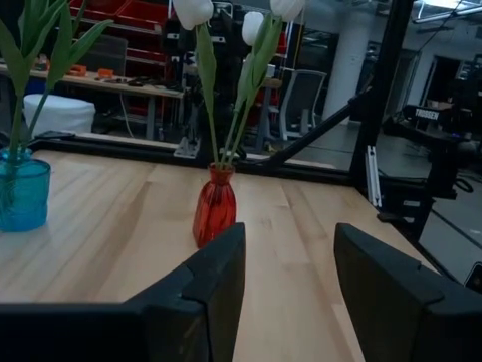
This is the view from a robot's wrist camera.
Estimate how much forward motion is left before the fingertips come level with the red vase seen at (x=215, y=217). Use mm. 294 millimeters
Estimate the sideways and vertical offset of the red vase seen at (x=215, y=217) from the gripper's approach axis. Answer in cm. 7.7 centimeters left, then 13.4 centimeters down
